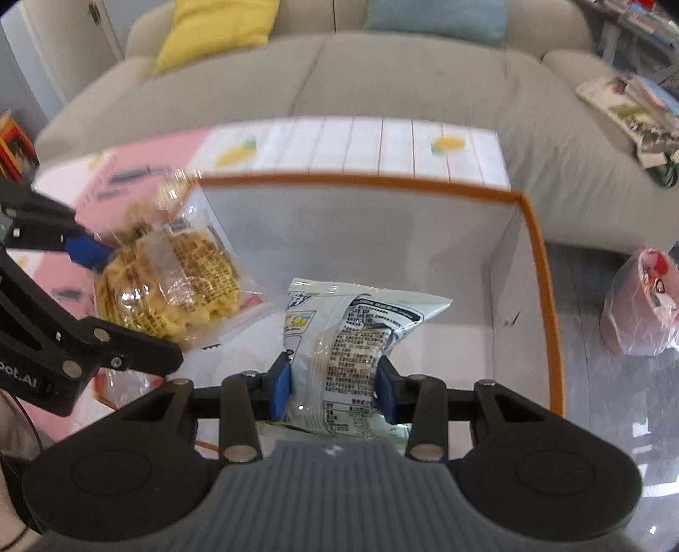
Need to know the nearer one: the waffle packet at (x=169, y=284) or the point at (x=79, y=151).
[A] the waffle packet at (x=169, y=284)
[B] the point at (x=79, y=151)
A
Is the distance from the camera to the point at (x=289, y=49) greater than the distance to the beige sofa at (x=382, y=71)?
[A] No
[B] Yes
B
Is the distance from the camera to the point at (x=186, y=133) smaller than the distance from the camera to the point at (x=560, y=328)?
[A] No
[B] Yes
B
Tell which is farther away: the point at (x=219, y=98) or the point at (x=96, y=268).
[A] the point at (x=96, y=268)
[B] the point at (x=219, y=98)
B
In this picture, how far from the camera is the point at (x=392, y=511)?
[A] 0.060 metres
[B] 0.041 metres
B
